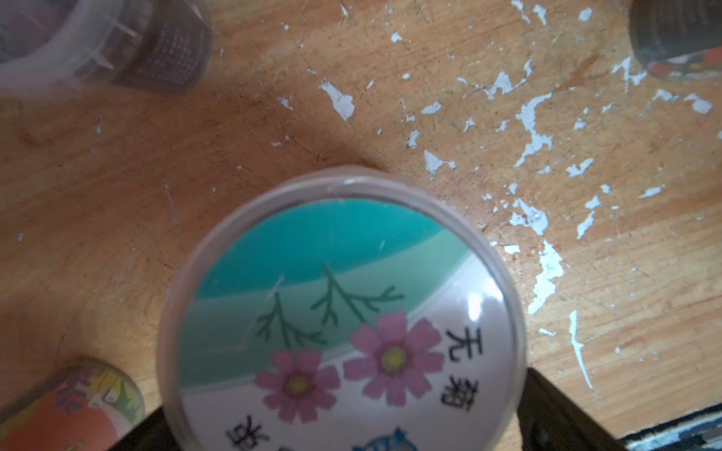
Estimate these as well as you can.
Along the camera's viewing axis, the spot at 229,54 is 131 millimetres out.
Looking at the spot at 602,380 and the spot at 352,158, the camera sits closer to the spot at 352,158.
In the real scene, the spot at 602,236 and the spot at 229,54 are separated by 205 millimetres, point to point.
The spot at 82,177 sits 140 millimetres from the camera.
